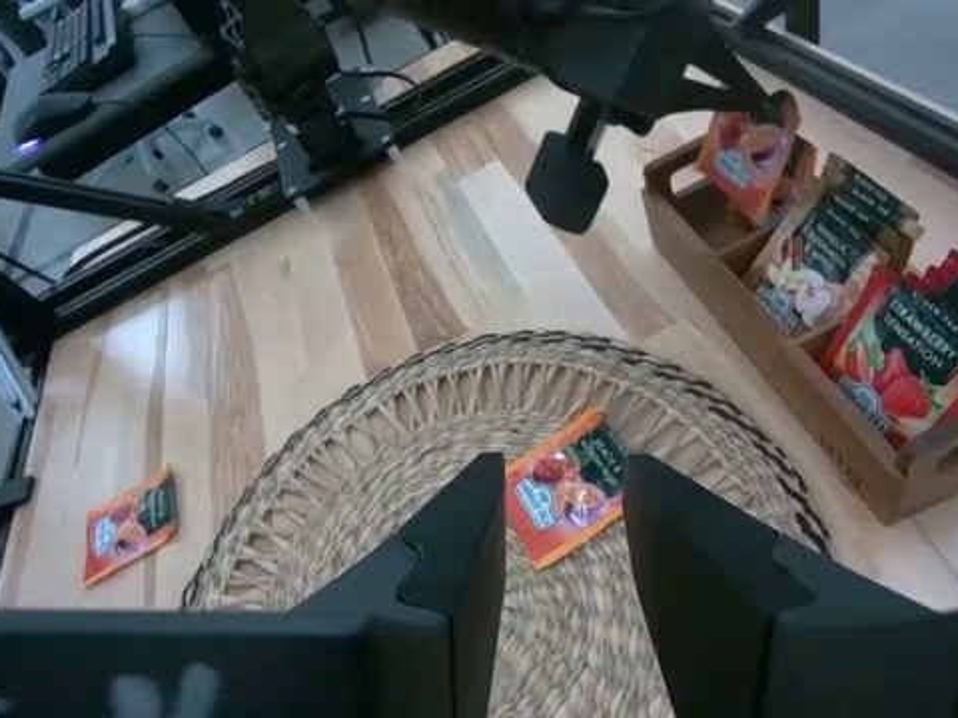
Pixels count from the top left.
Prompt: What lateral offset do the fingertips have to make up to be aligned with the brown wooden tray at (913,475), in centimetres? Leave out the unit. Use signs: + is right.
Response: +15.5

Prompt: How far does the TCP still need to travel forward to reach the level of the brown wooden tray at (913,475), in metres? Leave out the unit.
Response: 0.134

